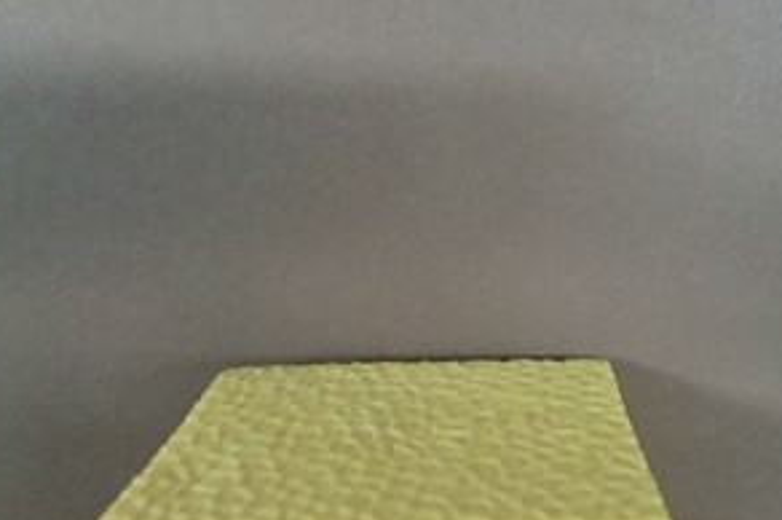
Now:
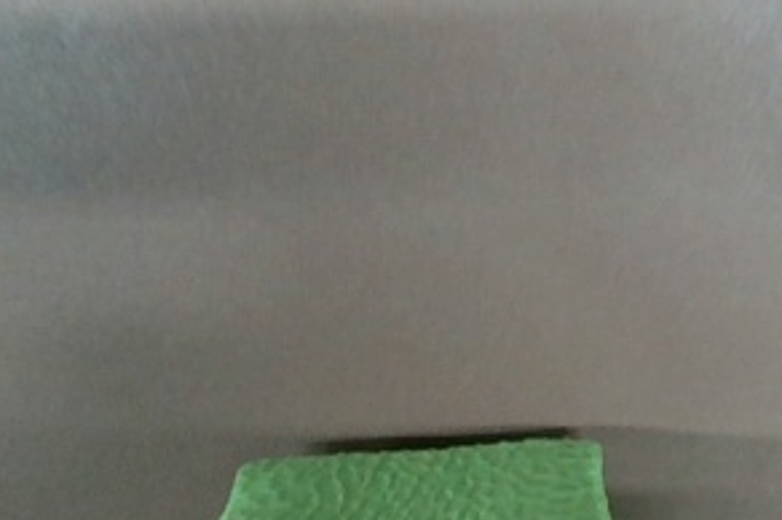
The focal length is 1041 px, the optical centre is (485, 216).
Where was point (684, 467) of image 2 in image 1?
out of view
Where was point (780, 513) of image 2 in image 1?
out of view
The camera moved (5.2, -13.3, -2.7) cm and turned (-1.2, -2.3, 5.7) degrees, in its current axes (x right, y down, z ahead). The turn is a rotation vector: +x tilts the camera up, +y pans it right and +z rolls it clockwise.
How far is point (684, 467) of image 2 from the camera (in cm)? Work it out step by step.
In image 1: out of view, so can't triangulate
Depth by eye ≈ 16.9 cm
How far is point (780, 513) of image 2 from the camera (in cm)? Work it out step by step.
In image 1: out of view, so can't triangulate
Depth by eye ≈ 16.9 cm
